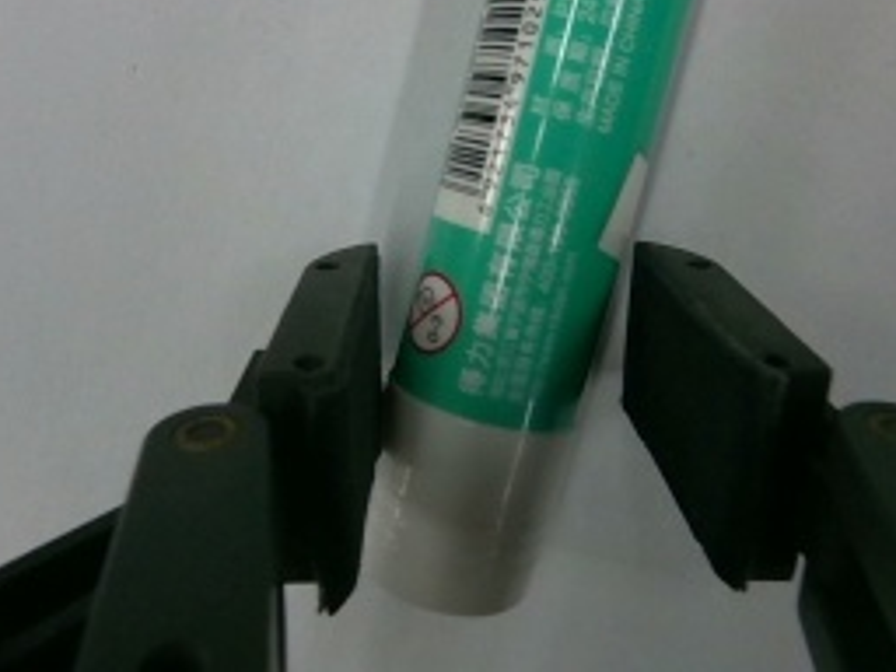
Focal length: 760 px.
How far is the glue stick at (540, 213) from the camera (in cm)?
9.1
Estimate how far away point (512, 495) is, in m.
0.093
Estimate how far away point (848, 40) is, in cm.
10.5
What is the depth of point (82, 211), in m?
0.118
